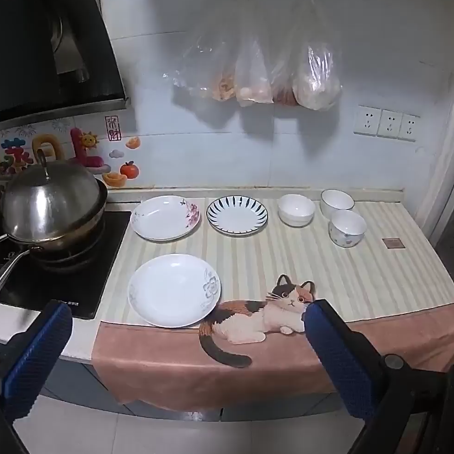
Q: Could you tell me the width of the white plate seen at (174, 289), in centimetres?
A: 20.6 cm
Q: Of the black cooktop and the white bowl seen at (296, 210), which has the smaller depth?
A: the black cooktop
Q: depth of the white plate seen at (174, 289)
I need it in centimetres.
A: 62.9 cm
